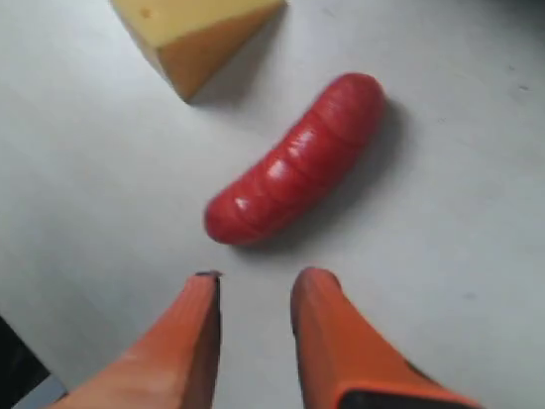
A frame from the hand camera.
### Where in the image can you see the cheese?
column 195, row 19

